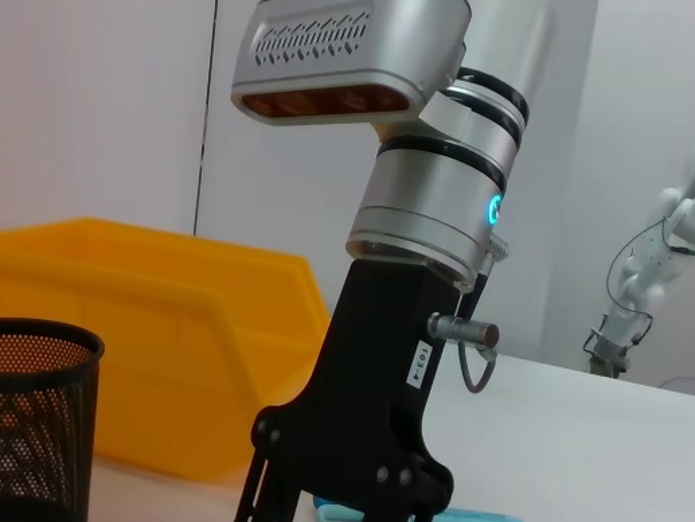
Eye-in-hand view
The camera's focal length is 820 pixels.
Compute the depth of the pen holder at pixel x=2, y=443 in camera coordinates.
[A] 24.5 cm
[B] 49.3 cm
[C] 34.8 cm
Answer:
C
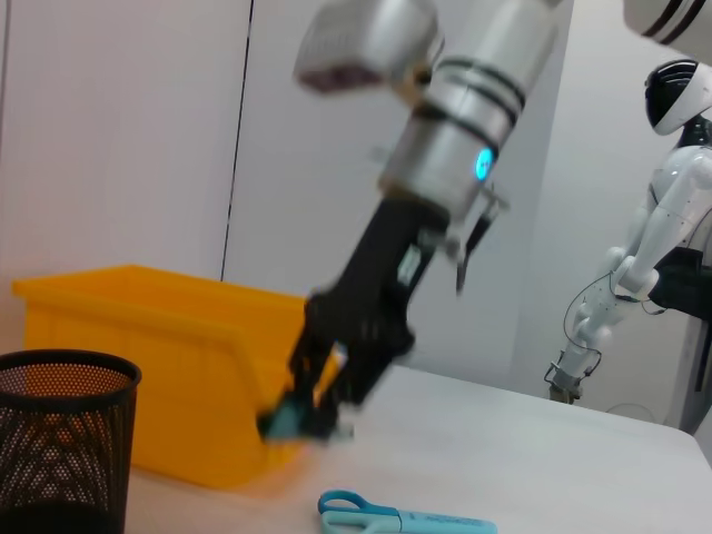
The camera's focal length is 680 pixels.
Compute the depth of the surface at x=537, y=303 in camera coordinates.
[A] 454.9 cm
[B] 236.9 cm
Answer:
B
